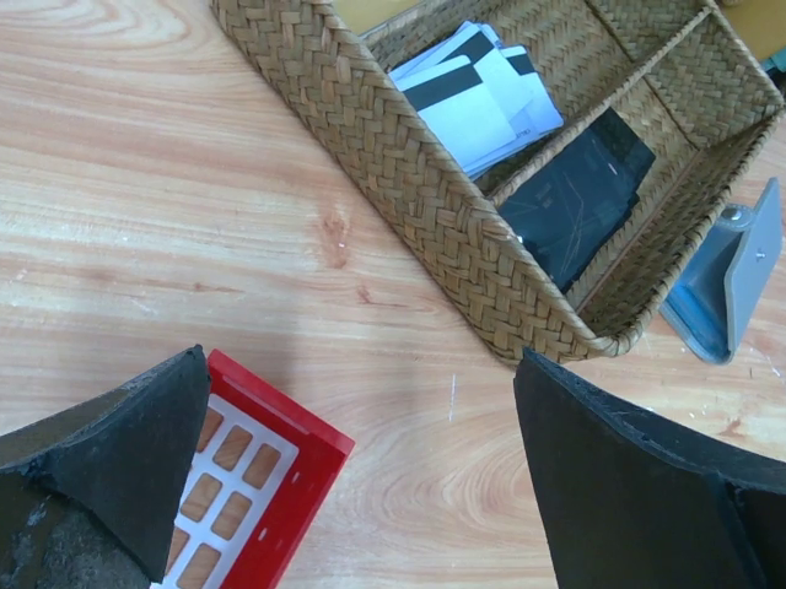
Would shifting the black slab at pixel (x=574, y=198) a little to the right in the picture bring it closer to the red grid at pixel (x=270, y=471) there?
A: no
B: yes
-> A
After turning the picture upside down, would the black slab at pixel (x=574, y=198) end up nearer the top edge than the red grid at pixel (x=270, y=471)?
A: yes
B: no
-> B
Interpolating halfway from the red grid at pixel (x=270, y=471) toward the black slab at pixel (x=574, y=198), is the new point to the right or left of where you started?
A: left
B: right
-> B
